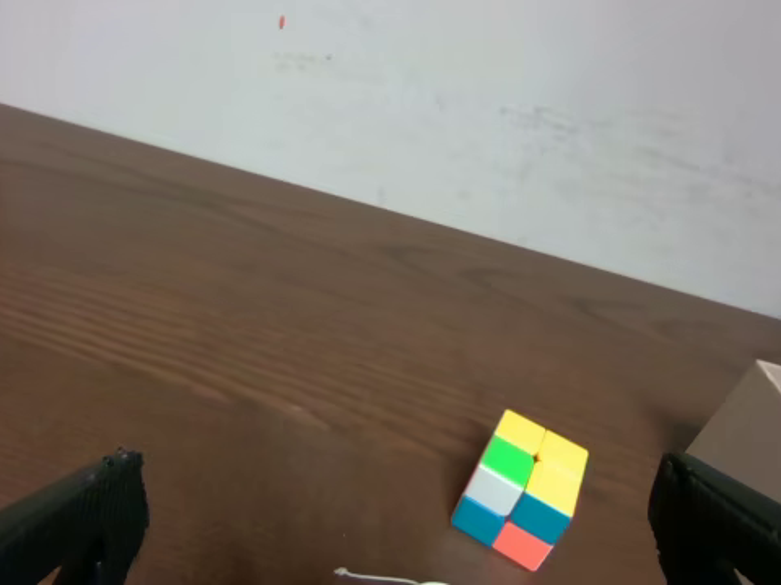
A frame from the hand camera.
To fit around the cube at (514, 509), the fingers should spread 4.9 cm.
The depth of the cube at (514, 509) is 26.0 cm.
